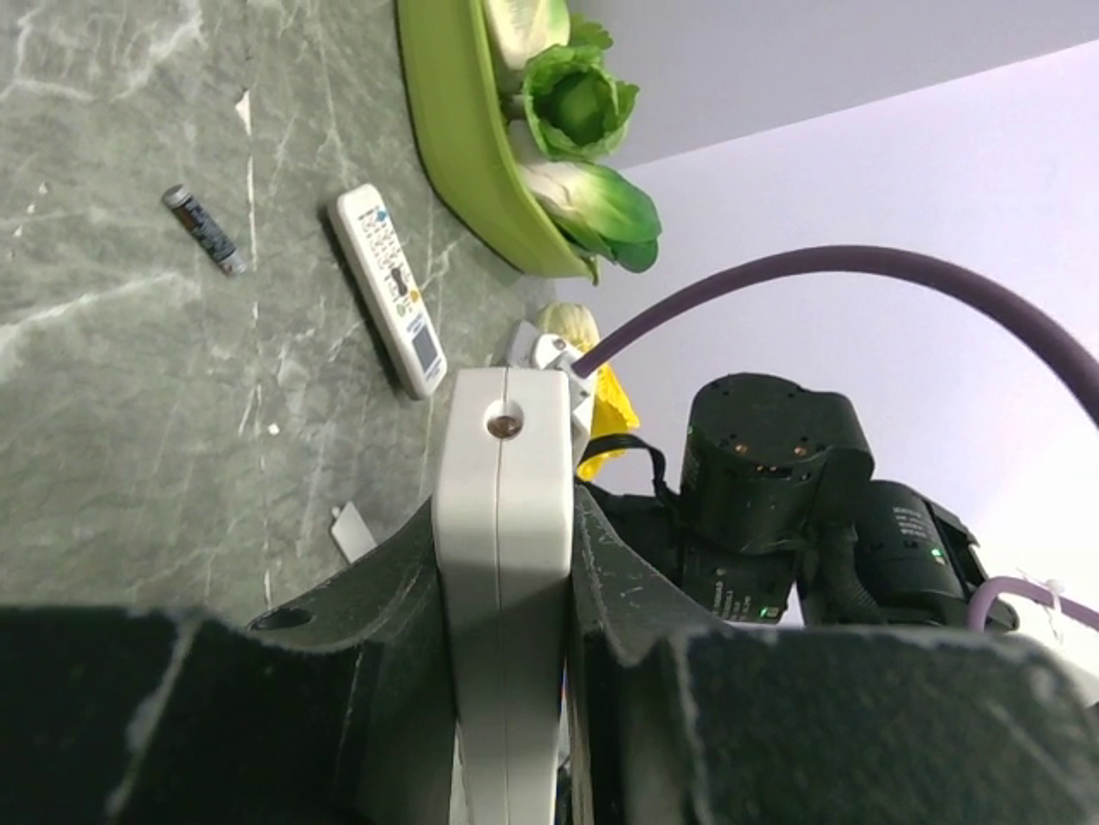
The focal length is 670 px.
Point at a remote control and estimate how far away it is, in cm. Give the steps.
Position in the image: (361, 215)
Opposite edges: (348, 191), (434, 389)
Apparent span = √((434 - 348)² + (389 - 191)²) = 216 px
Actual span ≈ 12.9 cm
Depth = focal length · actual span / apparent span = 670 · 12.9 / 216 = 40.0 cm
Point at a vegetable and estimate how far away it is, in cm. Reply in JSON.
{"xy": [593, 205], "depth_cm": 61.0}
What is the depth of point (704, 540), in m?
0.297
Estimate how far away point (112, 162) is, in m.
0.252
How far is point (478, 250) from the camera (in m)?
0.642
